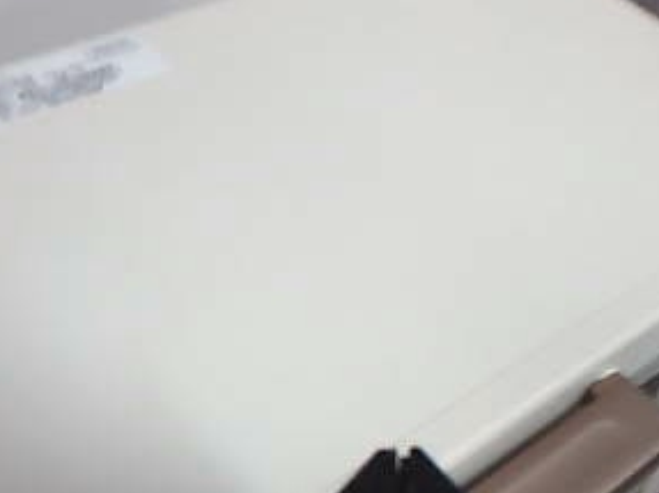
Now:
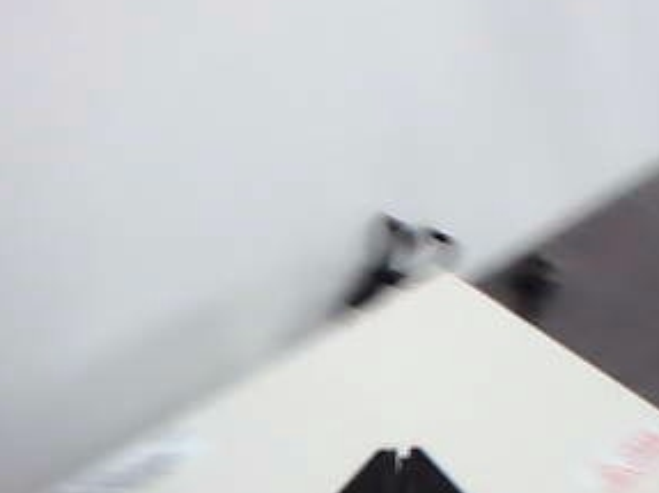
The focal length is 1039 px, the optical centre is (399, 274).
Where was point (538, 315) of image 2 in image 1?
hidden
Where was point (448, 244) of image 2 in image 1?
out of view
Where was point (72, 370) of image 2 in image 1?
out of view
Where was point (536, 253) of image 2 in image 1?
out of view
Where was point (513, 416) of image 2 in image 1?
[598, 88]
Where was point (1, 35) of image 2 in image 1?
out of view
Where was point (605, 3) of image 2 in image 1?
out of view
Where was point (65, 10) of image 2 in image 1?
out of view
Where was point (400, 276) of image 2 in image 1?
out of view
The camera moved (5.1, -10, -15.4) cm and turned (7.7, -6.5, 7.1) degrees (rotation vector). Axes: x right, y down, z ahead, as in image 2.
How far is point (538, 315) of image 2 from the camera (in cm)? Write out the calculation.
Match in image 1: hidden, so can't triangulate
Depth by eye ≈ 89.7 cm
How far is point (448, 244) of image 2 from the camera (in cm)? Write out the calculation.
Match in image 1: out of view, so can't triangulate
Depth by eye ≈ 86.9 cm
